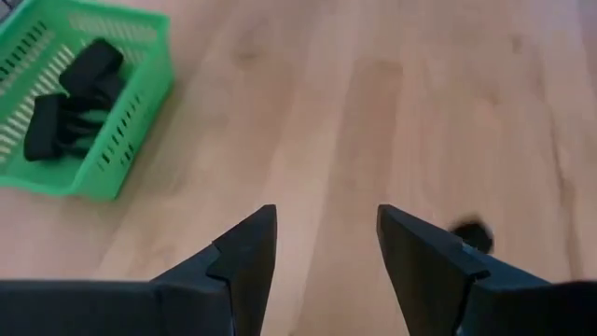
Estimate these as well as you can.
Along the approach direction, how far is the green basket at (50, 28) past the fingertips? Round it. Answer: approx. 0.17 m
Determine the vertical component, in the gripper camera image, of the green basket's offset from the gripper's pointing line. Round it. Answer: up: 0.08 m
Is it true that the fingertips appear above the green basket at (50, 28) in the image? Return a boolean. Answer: false
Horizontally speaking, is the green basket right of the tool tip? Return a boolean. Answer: false
